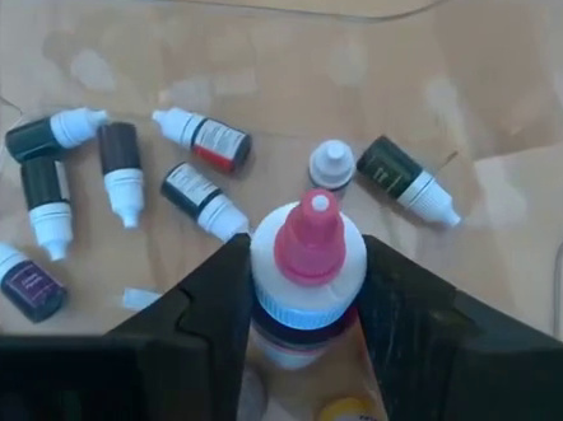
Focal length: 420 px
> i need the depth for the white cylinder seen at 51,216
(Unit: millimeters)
182 millimeters
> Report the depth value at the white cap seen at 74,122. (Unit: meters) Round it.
0.19 meters
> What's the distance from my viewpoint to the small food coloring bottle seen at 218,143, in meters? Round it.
0.18 meters
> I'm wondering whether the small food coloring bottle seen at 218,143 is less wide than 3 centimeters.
Yes
